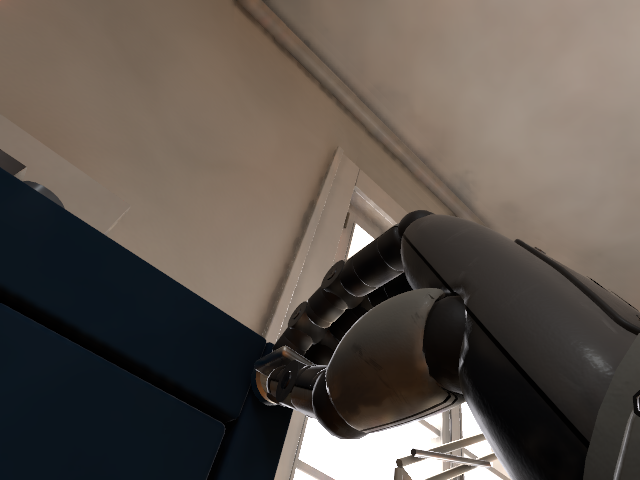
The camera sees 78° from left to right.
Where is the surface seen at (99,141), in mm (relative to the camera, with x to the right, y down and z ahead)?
(-533, -238, 955)

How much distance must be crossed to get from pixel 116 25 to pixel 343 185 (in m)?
0.901

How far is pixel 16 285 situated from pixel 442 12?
1929 millimetres

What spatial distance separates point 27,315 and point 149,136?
104.9 centimetres

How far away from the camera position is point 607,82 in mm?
1706

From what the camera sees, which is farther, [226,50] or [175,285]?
[226,50]

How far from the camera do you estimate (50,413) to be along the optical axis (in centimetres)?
11.1

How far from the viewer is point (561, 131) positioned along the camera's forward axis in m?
1.881

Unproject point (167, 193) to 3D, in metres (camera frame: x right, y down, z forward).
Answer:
(-0.391, -0.119, 1.013)

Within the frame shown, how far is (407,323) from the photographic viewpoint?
77 millimetres

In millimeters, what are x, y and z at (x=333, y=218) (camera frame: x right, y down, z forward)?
(48, -76, 1402)

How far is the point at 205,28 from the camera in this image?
1487mm

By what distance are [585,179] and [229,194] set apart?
72.23 inches

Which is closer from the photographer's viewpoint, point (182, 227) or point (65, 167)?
point (65, 167)

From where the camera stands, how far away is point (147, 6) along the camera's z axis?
1.323 meters

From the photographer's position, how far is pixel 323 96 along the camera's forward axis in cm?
186.2

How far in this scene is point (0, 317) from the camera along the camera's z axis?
0.377ft

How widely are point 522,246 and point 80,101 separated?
45.02 inches

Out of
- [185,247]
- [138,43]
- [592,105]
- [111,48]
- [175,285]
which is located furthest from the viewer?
[592,105]

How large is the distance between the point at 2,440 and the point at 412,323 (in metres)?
0.110

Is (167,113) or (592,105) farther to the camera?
(592,105)

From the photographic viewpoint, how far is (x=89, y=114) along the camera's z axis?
38.30 inches

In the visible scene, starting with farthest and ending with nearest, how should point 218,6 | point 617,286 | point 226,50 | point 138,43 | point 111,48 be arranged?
point 617,286 → point 218,6 → point 226,50 → point 138,43 → point 111,48
